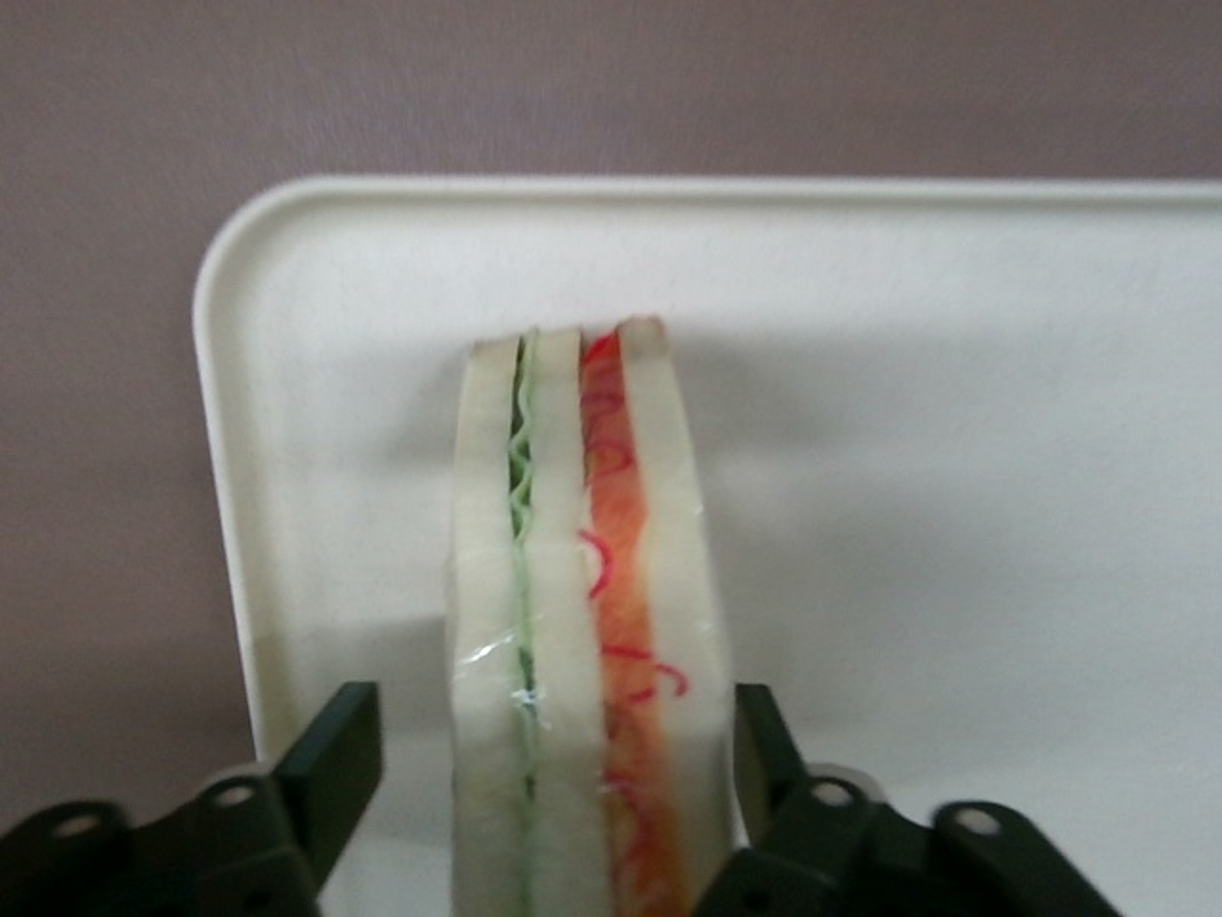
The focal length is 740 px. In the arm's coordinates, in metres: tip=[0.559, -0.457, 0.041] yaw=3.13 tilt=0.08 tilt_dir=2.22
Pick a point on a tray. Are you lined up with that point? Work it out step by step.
Tray: pixel (955, 381)
Where the gripper would land: (561, 705)
Offset right in the image ~ 0.102 m
Offset up in the image ~ 0.065 m
Image right, in the arm's axes = (cos(yaw), sin(yaw)) = (cos(3.13), sin(3.13)) = (-1.000, 0.012)
Image up, in the arm's axes = (-sin(yaw), cos(yaw)) = (-0.012, -1.000)
Move = offset right * image right + offset up * image up = 0.102 * (-1.000, 0.012) + 0.065 * (-0.012, -1.000) = (-0.103, -0.064) m
New position = tip + move = (0.559, -0.457) + (-0.103, -0.064) = (0.456, -0.521) m
Length of the move = sqrt((-0.103)**2 + (-0.064)**2) = 0.121 m
Lined up (within 0.02 m)? 0.121 >= 0.02, so no
